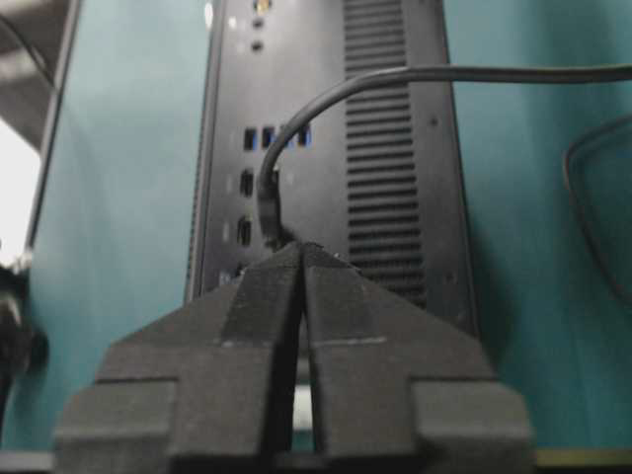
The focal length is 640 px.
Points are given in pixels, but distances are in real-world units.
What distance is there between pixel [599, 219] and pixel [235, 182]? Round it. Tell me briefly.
Looks like 0.28 m.
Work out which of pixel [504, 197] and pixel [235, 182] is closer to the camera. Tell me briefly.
Pixel [235, 182].
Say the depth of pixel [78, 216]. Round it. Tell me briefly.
Estimated at 0.52 m.
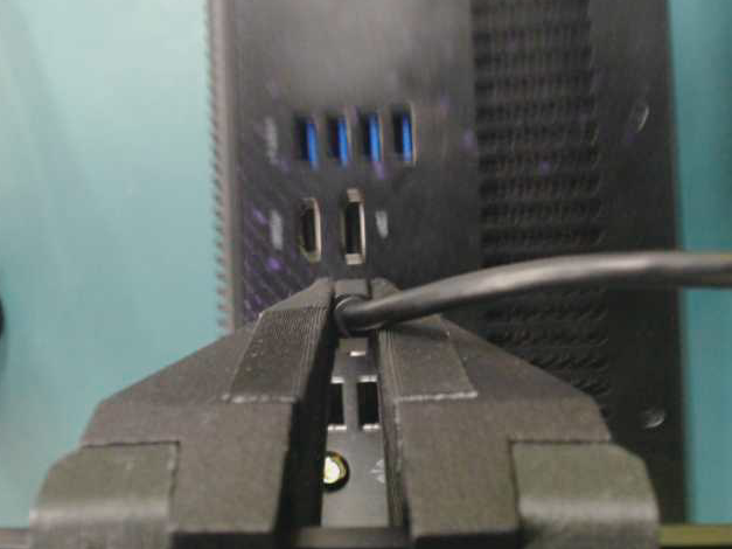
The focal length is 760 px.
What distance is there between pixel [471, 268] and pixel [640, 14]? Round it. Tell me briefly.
Looks like 0.07 m.
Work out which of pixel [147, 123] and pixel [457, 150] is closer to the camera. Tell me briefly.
Pixel [457, 150].
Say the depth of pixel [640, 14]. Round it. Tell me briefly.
Estimated at 0.19 m.
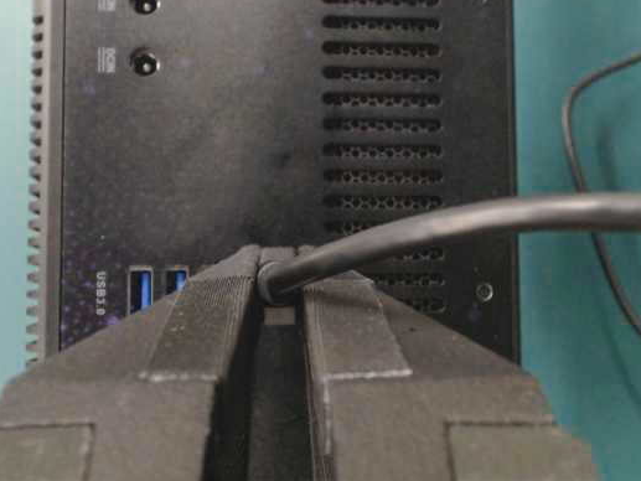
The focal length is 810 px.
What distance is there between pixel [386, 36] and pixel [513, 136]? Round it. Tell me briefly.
Looks like 0.04 m.
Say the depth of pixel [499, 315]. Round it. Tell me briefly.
Estimated at 0.20 m.
